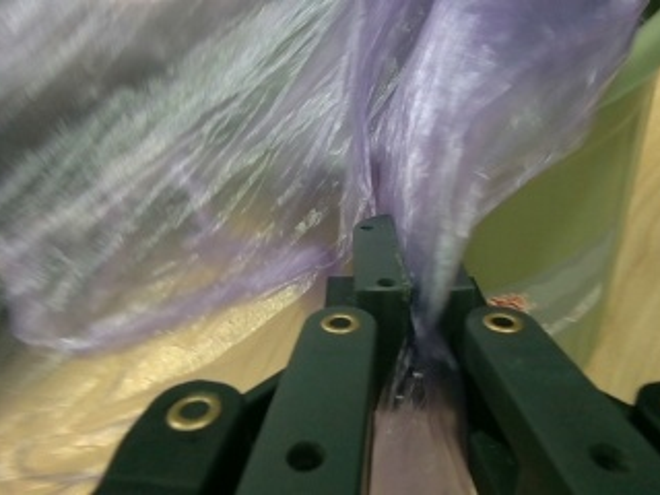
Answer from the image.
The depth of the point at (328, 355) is 6.8 cm.
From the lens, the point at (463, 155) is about 10.2 cm away.
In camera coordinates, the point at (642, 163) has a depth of 35.2 cm.
